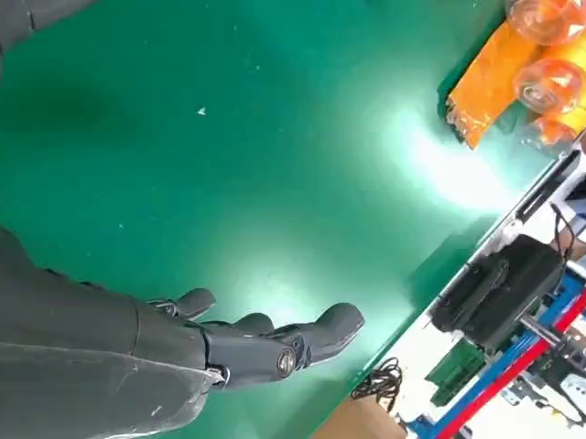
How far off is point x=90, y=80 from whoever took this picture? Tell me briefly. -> Approximately 7.7 in.
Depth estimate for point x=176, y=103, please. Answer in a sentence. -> That's 9.2 in.
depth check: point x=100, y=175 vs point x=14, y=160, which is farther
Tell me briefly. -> Point x=100, y=175.
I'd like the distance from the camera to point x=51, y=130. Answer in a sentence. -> It's roughly 7.7 in from the lens.
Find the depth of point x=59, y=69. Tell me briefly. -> Looks like 7.3 in.
